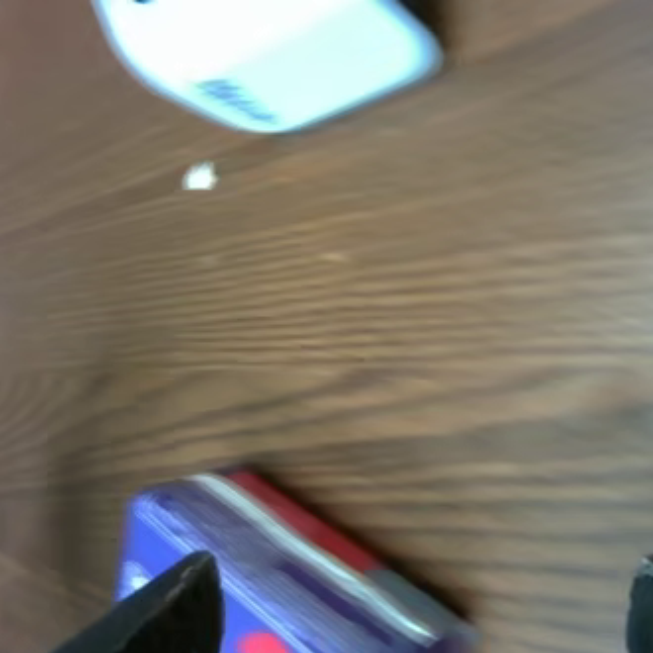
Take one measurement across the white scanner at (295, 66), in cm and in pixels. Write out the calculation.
Physical span ~ 10.0 cm
Edges: (127, 66), (438, 66)
Span in the image = 438 - 127 = 311 px
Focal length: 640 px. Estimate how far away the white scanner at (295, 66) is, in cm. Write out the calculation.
Depth = focal length * physical span / span in the image = 640 * 10.0 / 311 = 20.6 cm
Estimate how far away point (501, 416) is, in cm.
19.7
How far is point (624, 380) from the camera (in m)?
0.174
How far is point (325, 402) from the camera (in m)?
0.241
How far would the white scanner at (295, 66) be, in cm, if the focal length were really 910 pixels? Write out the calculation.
Depth = focal length * physical span / span in the image = 910 * 10.0 / 311 = 29.3 cm
